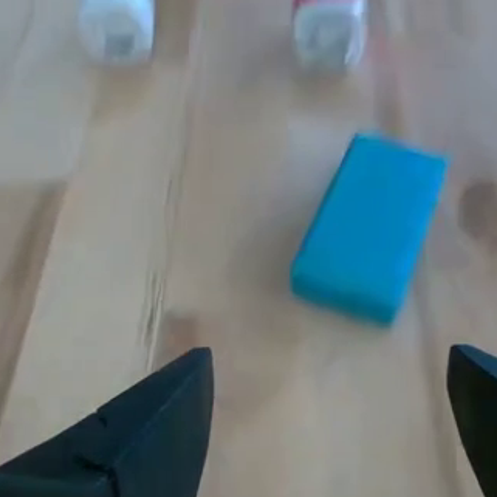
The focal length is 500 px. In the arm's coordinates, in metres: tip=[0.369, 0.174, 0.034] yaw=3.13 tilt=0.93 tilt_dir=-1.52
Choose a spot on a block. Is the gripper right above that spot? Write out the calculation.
Block: pixel (372, 225)
Spot straight below the gripper: (343, 421)
Gap right in the image ≈ 0.012 m
Gap up in the image ≈ 0.056 m
Image right, in the arm's axes = (cos(yaw), sin(yaw)) = (cos(3.13), sin(3.13)) = (-1.000, 0.012)
Image up, in the arm's axes = (-sin(yaw), cos(yaw)) = (-0.012, -1.000)
Move = gap right × image right + gap up × image up = 0.012 × (-1.000, 0.012) + 0.056 × (-0.012, -1.000) = (-0.013, -0.056) m
Goal = tip + move = (0.369, 0.174) + (-0.013, -0.056) = (0.356, 0.118) m
Length of the move = √((-0.013)² + (-0.056)²) = 0.057 m
Lined up (within 0.02 m)? 0.057 ≥ 0.02, so no
